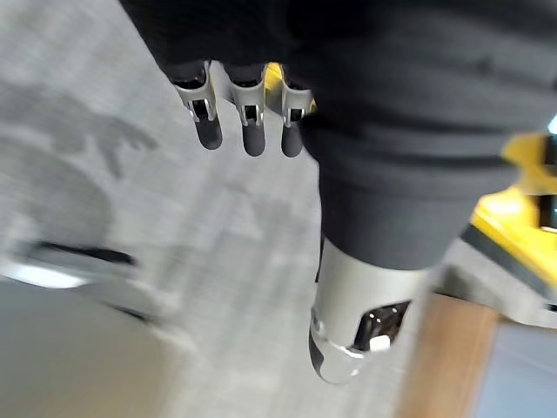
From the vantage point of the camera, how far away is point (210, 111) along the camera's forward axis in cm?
15.0

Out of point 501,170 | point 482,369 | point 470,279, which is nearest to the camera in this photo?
point 501,170

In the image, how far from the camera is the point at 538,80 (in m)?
0.068

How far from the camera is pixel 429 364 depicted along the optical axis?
2.560ft

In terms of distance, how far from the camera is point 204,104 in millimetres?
144

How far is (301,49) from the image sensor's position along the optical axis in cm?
6.6

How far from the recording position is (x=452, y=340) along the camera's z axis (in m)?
0.757

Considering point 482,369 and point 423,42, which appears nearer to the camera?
point 423,42

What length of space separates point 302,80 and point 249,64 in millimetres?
22

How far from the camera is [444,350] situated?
2.510ft

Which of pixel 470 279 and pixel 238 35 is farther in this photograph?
pixel 470 279

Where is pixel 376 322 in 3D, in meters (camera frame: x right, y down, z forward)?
(0.050, 0.058, 0.145)

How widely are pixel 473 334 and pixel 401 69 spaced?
2.929ft

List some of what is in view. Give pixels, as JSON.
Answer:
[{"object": "floor", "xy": [130, 219]}]

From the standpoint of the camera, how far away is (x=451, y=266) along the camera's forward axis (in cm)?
89.5

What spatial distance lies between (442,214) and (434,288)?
892 mm

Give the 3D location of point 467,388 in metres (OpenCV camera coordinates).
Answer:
(0.471, 0.447, 0.679)

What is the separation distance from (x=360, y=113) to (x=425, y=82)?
0.018 meters
